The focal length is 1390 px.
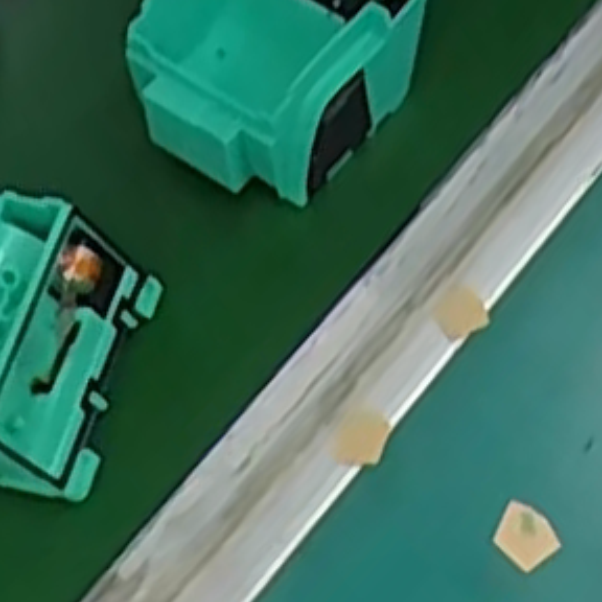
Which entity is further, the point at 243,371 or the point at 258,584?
the point at 243,371

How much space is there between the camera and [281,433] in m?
0.393

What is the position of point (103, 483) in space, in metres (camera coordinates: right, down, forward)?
(-0.057, 0.053, 0.410)

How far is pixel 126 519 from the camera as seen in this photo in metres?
0.410

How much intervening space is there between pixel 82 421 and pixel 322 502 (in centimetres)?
7.2

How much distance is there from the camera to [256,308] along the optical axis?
1.374ft

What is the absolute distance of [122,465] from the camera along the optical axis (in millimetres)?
411

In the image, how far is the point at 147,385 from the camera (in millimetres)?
414

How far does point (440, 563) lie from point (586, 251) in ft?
0.336

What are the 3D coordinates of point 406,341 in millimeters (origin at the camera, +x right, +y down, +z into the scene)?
(30, 12, 401)

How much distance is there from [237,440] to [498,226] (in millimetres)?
100

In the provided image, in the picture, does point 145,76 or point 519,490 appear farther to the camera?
point 145,76

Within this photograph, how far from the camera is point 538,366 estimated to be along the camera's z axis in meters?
0.394

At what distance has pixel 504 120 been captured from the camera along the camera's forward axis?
17.32 inches

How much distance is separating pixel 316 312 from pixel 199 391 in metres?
0.041

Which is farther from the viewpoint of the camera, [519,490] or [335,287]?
[335,287]

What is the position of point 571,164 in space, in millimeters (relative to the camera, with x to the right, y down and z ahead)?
(83, -42, 422)

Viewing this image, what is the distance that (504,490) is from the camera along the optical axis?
37.8 centimetres

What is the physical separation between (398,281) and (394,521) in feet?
0.242

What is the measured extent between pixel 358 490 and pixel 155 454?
0.065m

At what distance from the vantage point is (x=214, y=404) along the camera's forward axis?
0.410 metres
